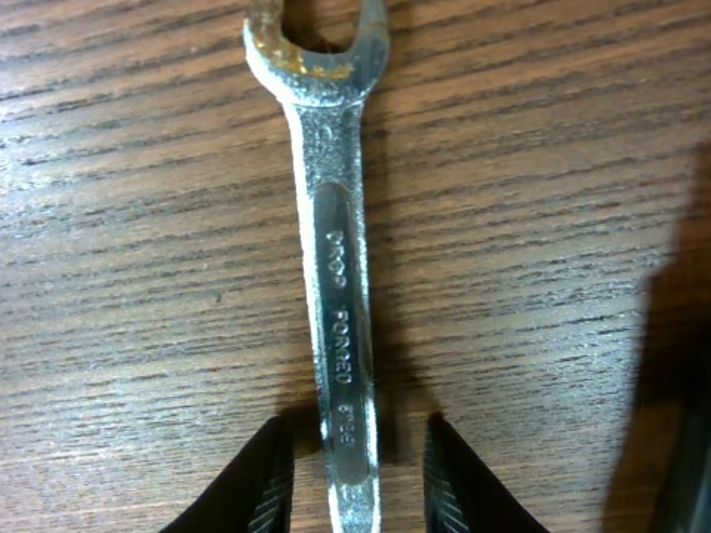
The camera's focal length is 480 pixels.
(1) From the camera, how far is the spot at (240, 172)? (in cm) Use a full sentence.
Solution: The range from the camera to the spot at (240, 172) is 7.7 cm.
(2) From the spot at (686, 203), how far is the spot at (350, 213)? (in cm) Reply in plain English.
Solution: Straight-line distance, the spot at (686, 203) to the spot at (350, 213): 5.5 cm.
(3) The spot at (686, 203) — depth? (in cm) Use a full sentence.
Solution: The camera sees the spot at (686, 203) at a depth of 7.7 cm.
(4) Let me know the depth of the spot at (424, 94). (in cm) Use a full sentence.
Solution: The camera is separated from the spot at (424, 94) by 7.2 cm.
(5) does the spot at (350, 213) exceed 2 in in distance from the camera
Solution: yep
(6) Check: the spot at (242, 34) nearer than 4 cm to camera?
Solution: nope
